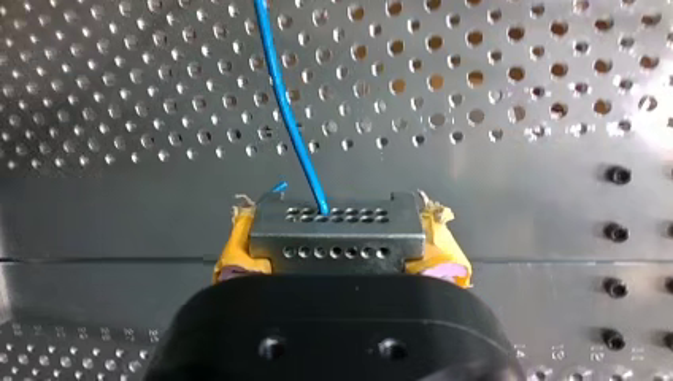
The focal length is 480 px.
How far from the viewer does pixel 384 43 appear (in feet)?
0.909

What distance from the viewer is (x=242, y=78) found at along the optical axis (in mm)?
305

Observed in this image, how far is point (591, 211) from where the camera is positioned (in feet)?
0.879

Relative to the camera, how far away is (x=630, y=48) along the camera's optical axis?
0.246 meters

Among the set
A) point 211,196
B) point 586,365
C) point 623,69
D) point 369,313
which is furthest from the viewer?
point 211,196

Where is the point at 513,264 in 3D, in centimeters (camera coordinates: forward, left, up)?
(28.4, -10.4, -3.6)

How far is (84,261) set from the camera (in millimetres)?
363

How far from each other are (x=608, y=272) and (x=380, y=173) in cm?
14.1

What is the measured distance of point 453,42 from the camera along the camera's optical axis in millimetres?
268

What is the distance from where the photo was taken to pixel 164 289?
34.9cm

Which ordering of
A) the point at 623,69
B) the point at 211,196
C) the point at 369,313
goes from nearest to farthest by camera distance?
the point at 369,313 < the point at 623,69 < the point at 211,196

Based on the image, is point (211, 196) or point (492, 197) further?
point (211, 196)

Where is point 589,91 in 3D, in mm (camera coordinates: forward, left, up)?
(255, -134, 60)

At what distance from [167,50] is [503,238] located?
0.243 m

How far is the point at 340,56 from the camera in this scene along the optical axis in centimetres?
28.5

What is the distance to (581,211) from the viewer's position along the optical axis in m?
0.269

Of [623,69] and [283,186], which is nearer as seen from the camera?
[623,69]

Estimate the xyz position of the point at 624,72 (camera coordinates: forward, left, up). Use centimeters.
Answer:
(24.9, -14.9, 6.8)

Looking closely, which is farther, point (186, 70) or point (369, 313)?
point (186, 70)

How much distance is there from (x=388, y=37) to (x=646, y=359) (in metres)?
0.238

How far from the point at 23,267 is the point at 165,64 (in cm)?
20.7

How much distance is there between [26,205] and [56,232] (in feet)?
0.105

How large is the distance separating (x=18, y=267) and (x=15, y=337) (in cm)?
6.4
